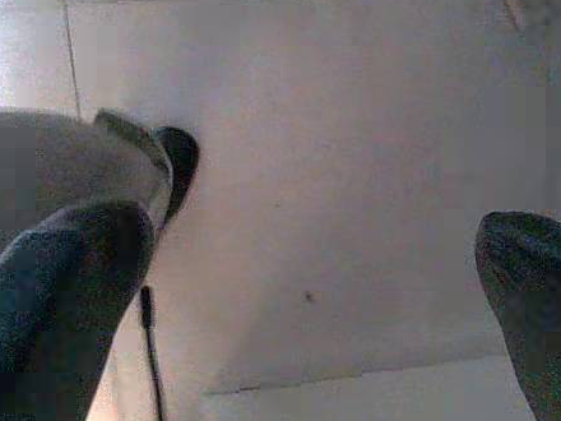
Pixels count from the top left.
- In this picture, how far from the camera is the point at (513, 217)? Answer in mm. Number only.
= 94
- What's the range from the camera to the point at (45, 346)? Answer in mm. Number only.
= 65
- Along the viewing direction, how far away is the point at (258, 236)? Answer in mm. Number only.
= 646
- For this image, determine the depth of the point at (273, 149). Answer in mm. Number only.
= 623
- What is the distance between the camera and the point at (324, 271)? Answer in mm. Number only.
= 667
